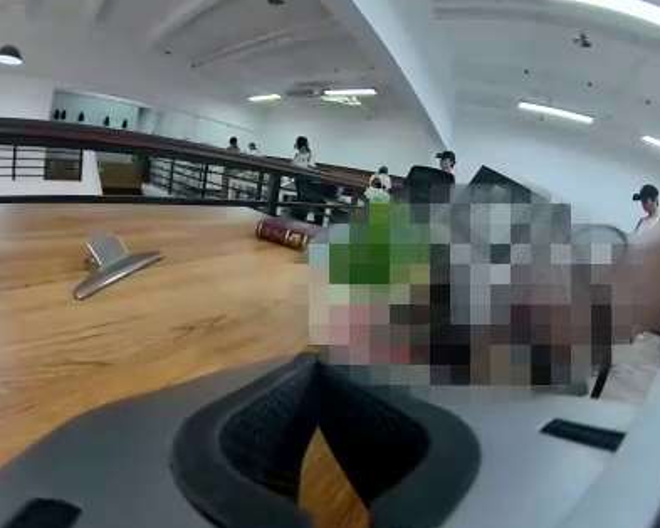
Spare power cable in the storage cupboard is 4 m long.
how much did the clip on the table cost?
Can't tell from the photo.

For this image, determine the depth of pixel (459, 157). (Unit: feet) Reply in plain English.
The distance between the camera and pixel (459, 157) comes out to 14.0 feet.

What's the depth of pixel (251, 113) in this frame, in feet? Reply in plain English.
The depth at pixel (251, 113) is 16.4 feet.

Need depth of the silver metal clip at pixel (115, 264) from the camera. (Unit: feet) Reply in plain English.
The depth at the silver metal clip at pixel (115, 264) is 1.0 feet.

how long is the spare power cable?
4 m

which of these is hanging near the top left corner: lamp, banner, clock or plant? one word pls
Lamp

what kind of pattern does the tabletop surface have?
It has a light brown wood grain pattern.

